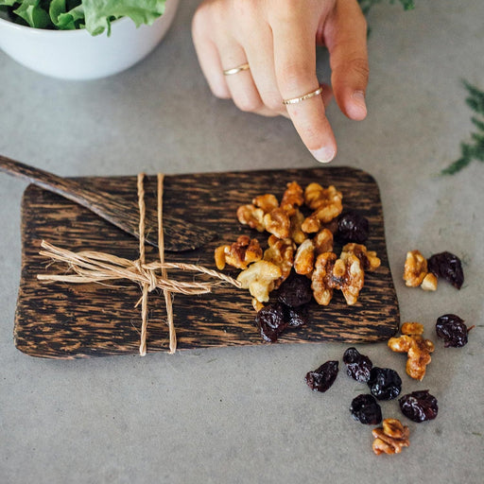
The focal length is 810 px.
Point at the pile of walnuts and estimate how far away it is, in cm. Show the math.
Position in the image: (296, 246)
Edge pixels: (216, 248), (379, 259)
Span in pixels = sqrt((379 - 216)^2 + (259 - 248)^2) = 163 px
Physical span: about 8.2 cm
Distance = focal length * physical span / span in pixels = 810 * 8.2 / 163 = 40.7 cm
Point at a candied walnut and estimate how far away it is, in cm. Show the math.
Position in the image: (323, 278)
Edge pixels: (320, 303), (325, 252)
Span in pixels = sqrt((325 - 320)^2 + (303 - 252)^2) = 51 px
Physical span: about 2.5 cm
Distance = focal length * physical span / span in pixels = 810 * 2.5 / 51 = 39.7 cm
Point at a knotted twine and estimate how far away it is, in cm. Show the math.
Position in the image: (137, 269)
Edge pixels: (41, 245), (239, 286)
Span in pixels = sqrt((239 - 41)^2 + (286 - 245)^2) = 202 px
Physical span: about 9.9 cm
Distance = focal length * physical span / span in pixels = 810 * 9.9 / 202 = 39.7 cm
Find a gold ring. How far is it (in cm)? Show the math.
Position in the image: (303, 96)
Edge pixels: (283, 103), (321, 90)
Span in pixels = sqrt((321 - 283)^2 + (103 - 90)^2) = 40 px
Physical span: about 2.0 cm
Distance = focal length * physical span / span in pixels = 810 * 2.0 / 40 = 40.5 cm
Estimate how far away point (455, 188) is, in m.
0.446
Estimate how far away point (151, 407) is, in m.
0.390
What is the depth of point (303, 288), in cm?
39.6
